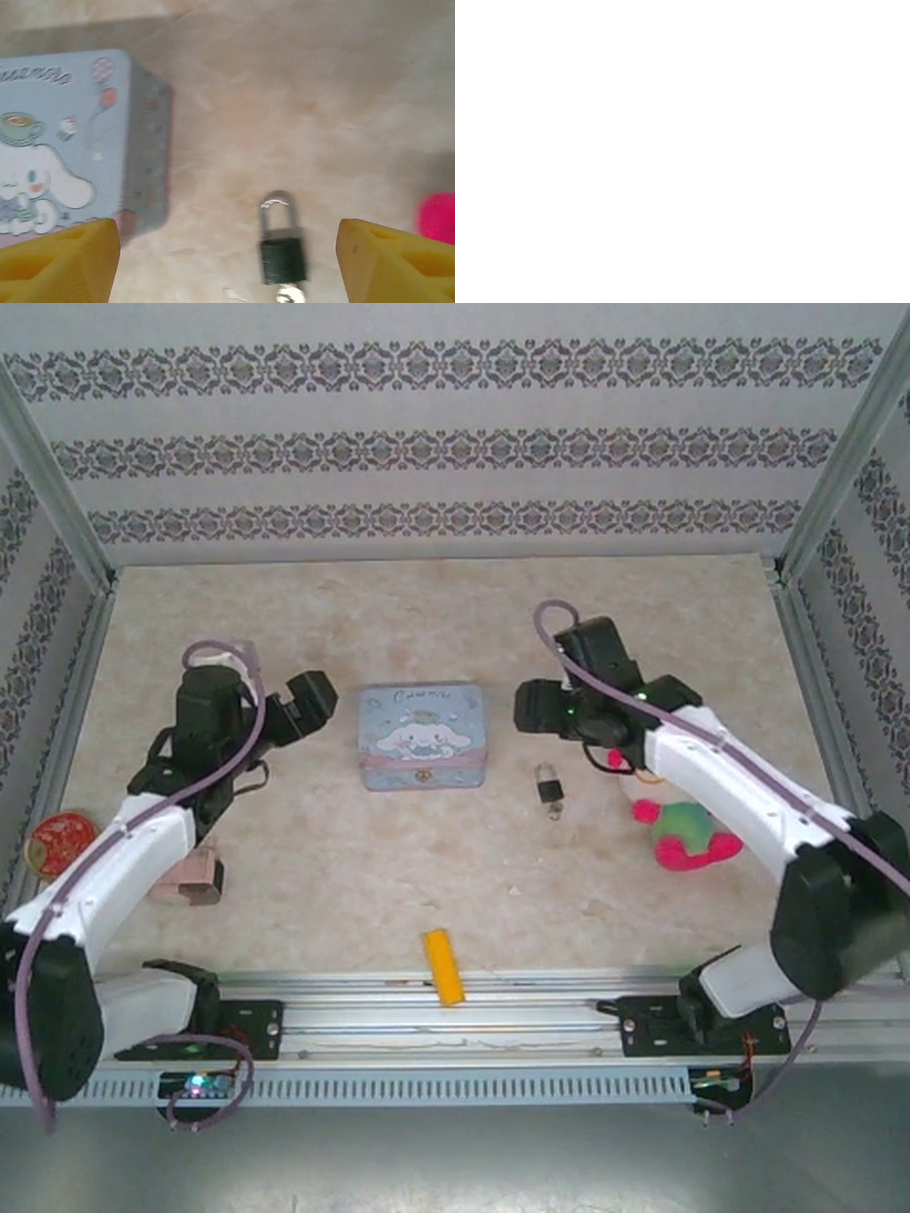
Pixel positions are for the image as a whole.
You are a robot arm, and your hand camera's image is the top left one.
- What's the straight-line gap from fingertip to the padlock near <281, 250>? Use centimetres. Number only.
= 13.9
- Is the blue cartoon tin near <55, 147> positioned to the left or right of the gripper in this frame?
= left
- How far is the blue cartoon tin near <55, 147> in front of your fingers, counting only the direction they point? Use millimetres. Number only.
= 101
